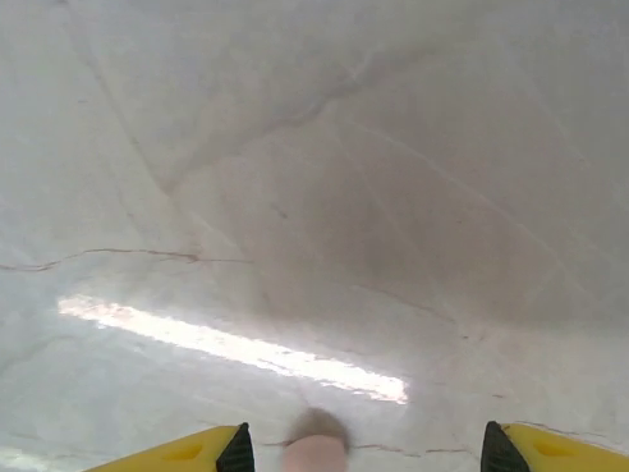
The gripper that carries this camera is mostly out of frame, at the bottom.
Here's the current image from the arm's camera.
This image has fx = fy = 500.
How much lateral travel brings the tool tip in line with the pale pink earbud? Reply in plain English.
About 12 mm left.
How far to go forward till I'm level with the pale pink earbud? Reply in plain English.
Approx. 23 mm.
